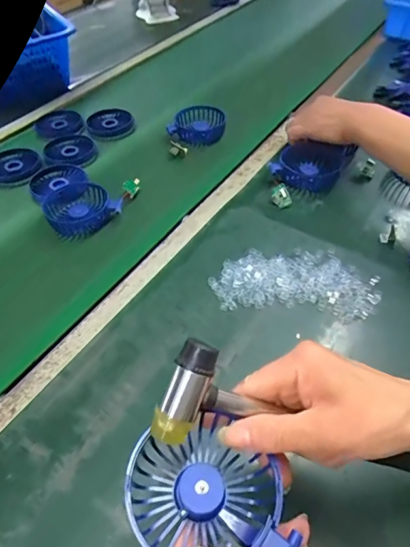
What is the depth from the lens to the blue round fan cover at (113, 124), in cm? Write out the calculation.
Edges: (86, 127), (135, 121)
True size across the line of sight ≈ 9.1 cm
Size in the image = √((135 − 86)² + (127 − 121)²) = 49 px
Focal length ≈ 410 px
Distance = focal length × true size ÷ size in the image = 410 × 9.1 ÷ 49 = 76.1 cm
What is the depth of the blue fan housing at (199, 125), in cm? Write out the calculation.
Edges: (166, 127), (225, 127)
True size across the line of sight ≈ 10.4 cm
Size in the image = 225 − 166 = 59 px
Distance = focal length × true size ÷ size in the image = 410 × 10.4 ÷ 59 = 72.3 cm
